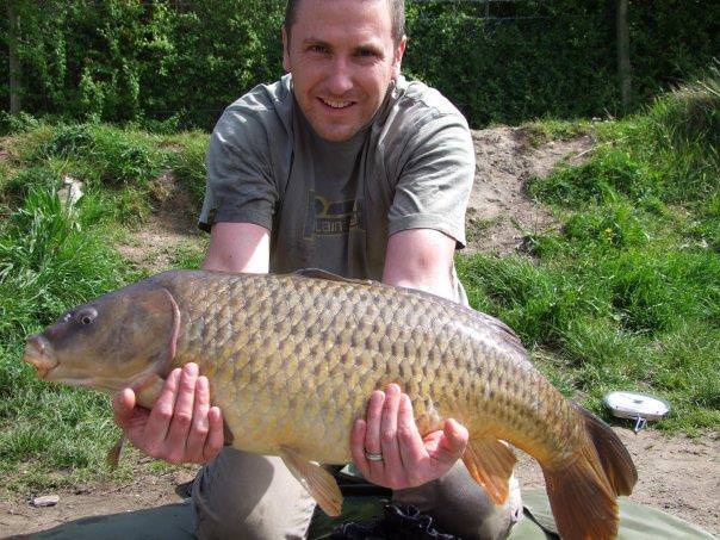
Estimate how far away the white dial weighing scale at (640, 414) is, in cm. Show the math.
Edge pixels: (605, 406), (668, 406)
True span ≈ 23.5 cm
Span in the image = 668 − 605 = 63 px
Focal length ≈ 900 px
Depth = focal length × true span ÷ span in the image = 900 × 23.5 ÷ 63 = 335.7 cm
